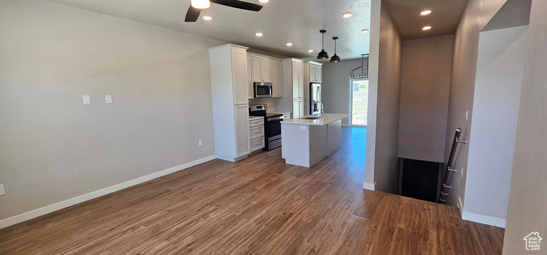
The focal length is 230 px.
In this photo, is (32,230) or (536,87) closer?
(536,87)

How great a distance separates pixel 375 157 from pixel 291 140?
161 cm

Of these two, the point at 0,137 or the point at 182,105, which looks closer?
the point at 0,137

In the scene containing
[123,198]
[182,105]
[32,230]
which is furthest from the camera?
[182,105]

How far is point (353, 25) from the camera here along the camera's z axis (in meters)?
3.82

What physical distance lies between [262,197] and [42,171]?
2649 mm

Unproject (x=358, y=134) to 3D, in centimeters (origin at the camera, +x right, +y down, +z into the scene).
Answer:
(269, 21, 741)

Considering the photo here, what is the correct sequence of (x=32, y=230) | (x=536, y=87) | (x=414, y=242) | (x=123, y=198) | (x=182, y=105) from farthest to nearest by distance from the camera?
(x=182, y=105)
(x=123, y=198)
(x=32, y=230)
(x=414, y=242)
(x=536, y=87)

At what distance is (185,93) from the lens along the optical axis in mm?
4246

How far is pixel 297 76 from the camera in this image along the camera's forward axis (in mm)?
6375

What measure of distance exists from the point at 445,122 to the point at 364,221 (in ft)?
11.9

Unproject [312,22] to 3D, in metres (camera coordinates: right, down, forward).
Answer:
(0.60, -1.62, 3.59)

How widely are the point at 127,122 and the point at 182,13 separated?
1.79m

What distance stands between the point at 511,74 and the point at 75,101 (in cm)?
466

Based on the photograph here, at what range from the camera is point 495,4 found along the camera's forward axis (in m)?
1.72

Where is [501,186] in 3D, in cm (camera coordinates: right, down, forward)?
(211, 55, 216)

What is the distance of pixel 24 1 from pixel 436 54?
632 cm

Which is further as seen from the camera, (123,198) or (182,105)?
(182,105)

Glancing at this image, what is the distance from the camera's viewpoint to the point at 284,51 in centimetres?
621

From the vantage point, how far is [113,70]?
10.7 ft

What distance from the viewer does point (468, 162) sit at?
2307mm

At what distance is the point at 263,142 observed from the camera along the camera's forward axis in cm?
547

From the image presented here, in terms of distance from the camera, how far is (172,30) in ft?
13.0
